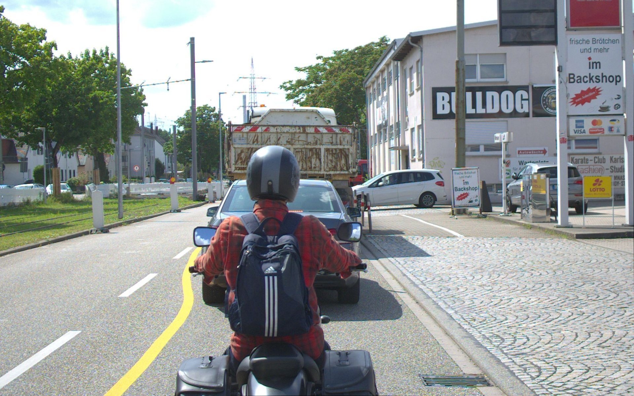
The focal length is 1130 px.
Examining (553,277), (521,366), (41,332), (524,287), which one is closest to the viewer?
(521,366)

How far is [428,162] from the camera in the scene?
5288 cm

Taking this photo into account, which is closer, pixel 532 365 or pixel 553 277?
pixel 532 365

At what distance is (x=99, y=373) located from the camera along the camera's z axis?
886cm

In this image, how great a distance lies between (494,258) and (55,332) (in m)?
9.75

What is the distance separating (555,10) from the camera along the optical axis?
25415 mm

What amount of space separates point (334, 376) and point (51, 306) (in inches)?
359

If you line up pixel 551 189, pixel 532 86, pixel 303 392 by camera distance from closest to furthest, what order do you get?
pixel 303 392 < pixel 551 189 < pixel 532 86

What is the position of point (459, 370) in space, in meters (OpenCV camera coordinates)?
(1.15, 1.40, 9.02)

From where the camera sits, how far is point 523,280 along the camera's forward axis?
1525 cm

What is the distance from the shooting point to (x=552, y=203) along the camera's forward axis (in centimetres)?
2833

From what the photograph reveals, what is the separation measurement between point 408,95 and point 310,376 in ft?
182

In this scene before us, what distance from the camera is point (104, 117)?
245 feet

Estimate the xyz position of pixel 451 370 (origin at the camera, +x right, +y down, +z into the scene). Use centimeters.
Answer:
(109, 139, 901)

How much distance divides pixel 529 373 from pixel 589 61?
59.9 feet

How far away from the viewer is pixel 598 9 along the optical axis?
25417 mm

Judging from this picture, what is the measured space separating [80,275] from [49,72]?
4198 cm

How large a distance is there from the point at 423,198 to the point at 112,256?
26.6 meters

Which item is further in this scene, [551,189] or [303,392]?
[551,189]

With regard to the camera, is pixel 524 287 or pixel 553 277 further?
pixel 553 277

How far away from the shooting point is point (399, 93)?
68023 millimetres

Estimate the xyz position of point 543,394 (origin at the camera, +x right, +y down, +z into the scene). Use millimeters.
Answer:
(1581, 1375, 7820)

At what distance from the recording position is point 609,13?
25427 millimetres
